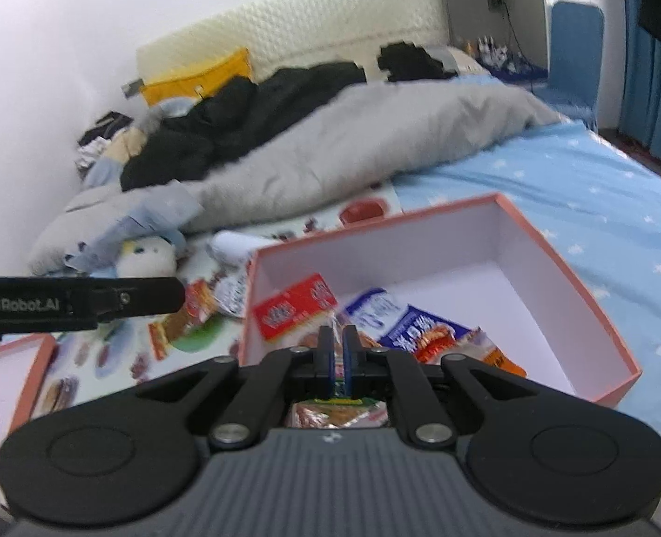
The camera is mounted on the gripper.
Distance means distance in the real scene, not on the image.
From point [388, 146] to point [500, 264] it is 32.3 centimeters.
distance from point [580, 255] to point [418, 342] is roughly 29.9 centimeters
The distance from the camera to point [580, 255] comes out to 42.8 centimeters.
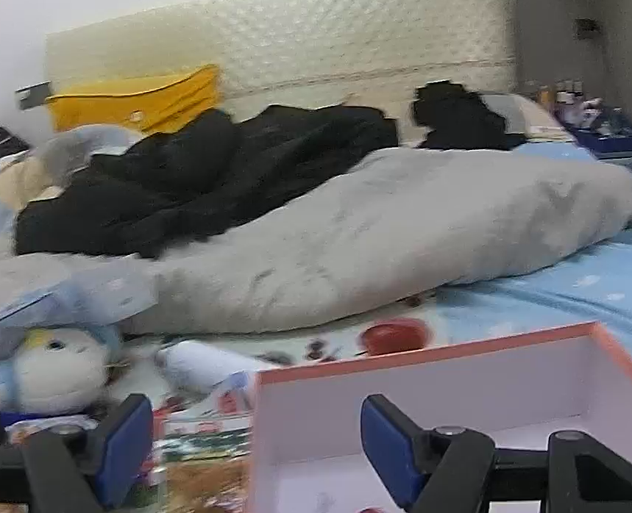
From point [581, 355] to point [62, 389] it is 55.8 centimeters.
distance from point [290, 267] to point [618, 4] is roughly 180.6 centimeters
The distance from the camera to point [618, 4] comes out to 169.5 centimeters.
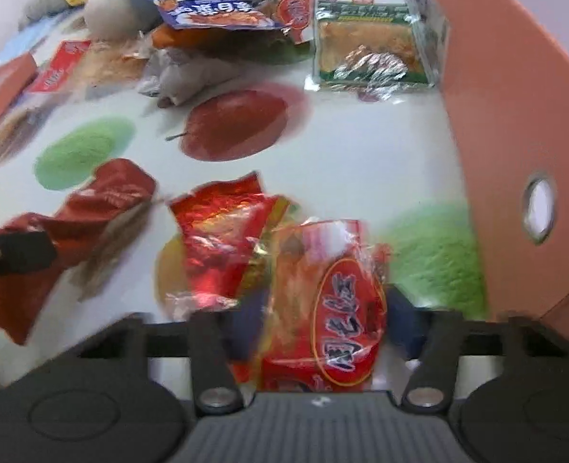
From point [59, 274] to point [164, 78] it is 15.7 centimeters.
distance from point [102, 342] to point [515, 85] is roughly 16.9 centimeters
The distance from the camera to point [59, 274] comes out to 16.7 centimeters.
